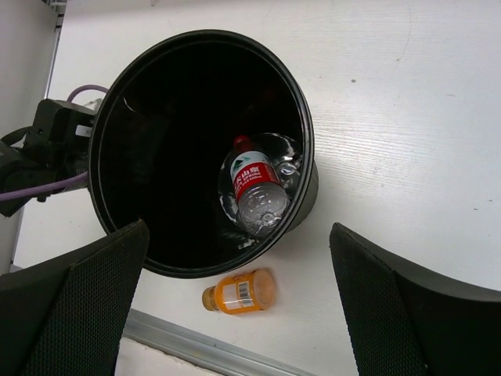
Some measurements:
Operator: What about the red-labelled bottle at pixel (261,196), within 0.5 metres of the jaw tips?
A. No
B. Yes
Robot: B. Yes
